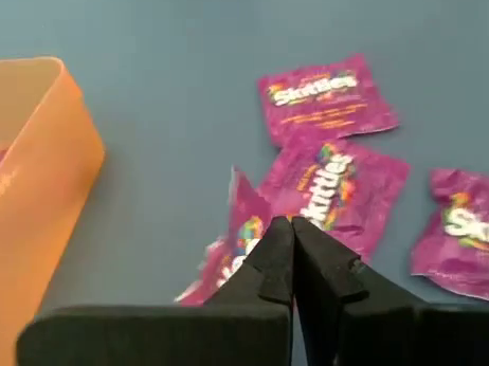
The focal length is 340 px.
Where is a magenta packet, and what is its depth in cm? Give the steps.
Location: (323, 102)
Edge pixels: (264, 117), (378, 90)
Apparent size = √((378 − 264)² + (117 − 90)²) = 117 px
True size ≈ 8.1 cm
Distance = focal length × true size ÷ apparent size = 340 × 8.1 ÷ 117 = 23.5 cm
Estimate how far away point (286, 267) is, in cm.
7.2
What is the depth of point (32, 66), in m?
0.202
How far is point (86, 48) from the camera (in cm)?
32.5
